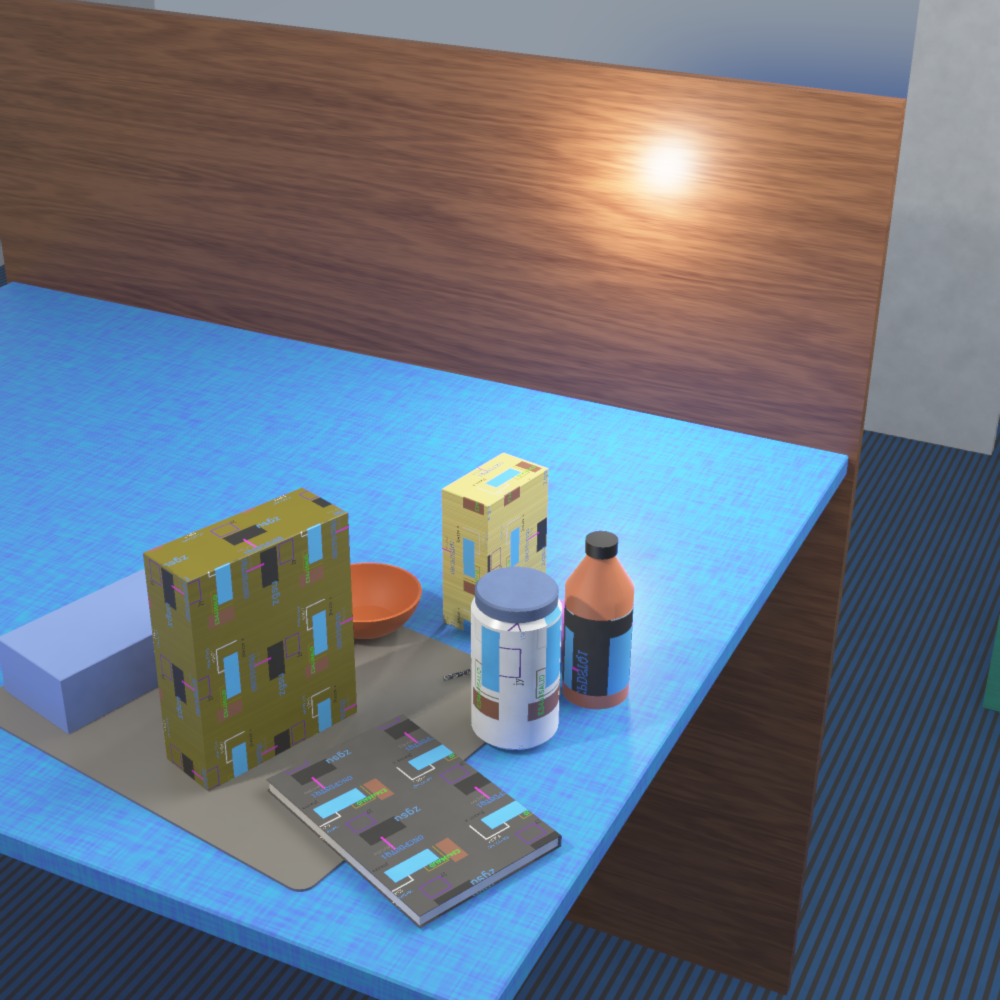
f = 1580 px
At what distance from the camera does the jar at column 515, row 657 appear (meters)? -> 1.36 meters
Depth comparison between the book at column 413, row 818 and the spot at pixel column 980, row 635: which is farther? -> The spot at pixel column 980, row 635
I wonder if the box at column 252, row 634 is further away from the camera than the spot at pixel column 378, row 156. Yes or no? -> No
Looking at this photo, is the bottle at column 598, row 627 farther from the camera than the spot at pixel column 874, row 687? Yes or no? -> No
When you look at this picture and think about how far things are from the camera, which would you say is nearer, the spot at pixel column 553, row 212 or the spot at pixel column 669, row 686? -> The spot at pixel column 669, row 686
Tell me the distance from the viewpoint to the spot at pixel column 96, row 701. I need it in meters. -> 1.44 meters
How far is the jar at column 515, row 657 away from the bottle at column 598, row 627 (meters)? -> 0.11 meters
